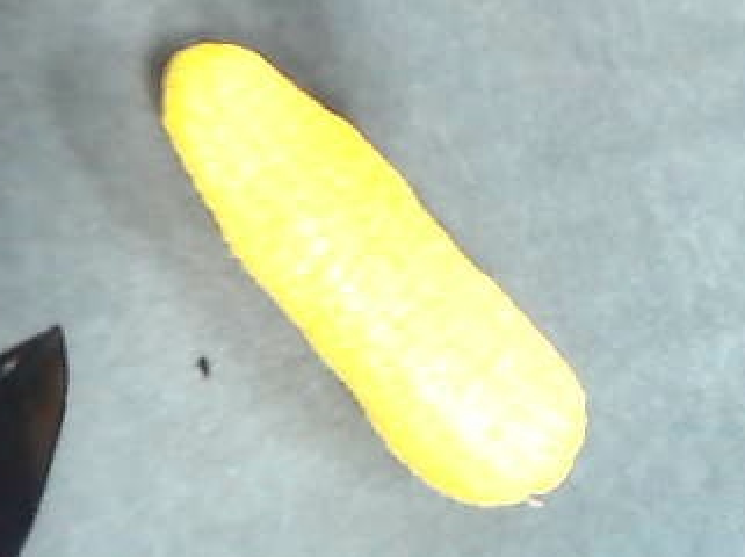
1. Need the vertical delta between the gripper's pointing axis and the yellow vegetable @ <467, 393> in gripper coordinates.
a) up 2.4 in
b) down 2.4 in
b
2. how much left or right till im lined up with the yellow vegetable @ <467, 393>
Answer in inches.
right 0.4 in
3. would 6 in of forward travel leave the gripper short of the yellow vegetable @ <467, 393>
a) No
b) Yes
a
